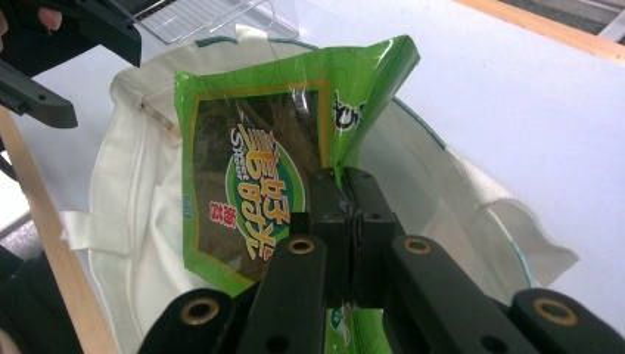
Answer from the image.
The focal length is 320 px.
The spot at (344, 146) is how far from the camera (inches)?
3.9 inches
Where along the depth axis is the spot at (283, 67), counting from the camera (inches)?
4.6 inches
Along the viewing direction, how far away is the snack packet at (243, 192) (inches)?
5.8 inches
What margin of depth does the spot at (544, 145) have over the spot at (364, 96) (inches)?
7.4 inches
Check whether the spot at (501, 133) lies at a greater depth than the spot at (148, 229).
Yes
